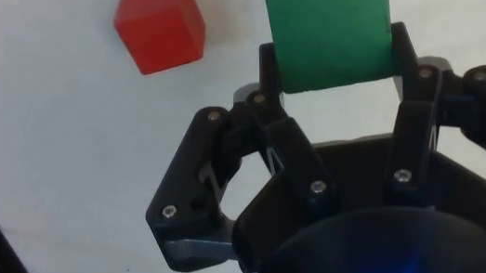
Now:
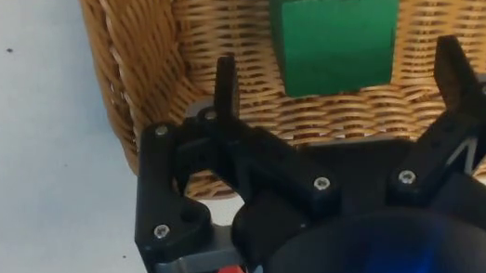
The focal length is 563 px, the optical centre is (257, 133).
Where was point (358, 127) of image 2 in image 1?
out of view
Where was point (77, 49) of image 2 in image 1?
out of view
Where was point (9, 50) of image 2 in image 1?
out of view
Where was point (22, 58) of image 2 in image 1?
out of view
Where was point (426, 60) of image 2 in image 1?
out of view
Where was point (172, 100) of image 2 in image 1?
out of view
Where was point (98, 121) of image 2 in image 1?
out of view
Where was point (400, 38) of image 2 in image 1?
out of view
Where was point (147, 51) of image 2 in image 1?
out of view
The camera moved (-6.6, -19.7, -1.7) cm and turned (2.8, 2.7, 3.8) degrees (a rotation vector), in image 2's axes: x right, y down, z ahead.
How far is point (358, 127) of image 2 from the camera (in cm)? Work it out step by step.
Same point in image 1: out of view, so can't triangulate
Depth by eye ≈ 31.8 cm
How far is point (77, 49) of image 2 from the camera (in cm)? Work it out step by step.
Same point in image 1: out of view, so can't triangulate
Depth by eye ≈ 31.0 cm
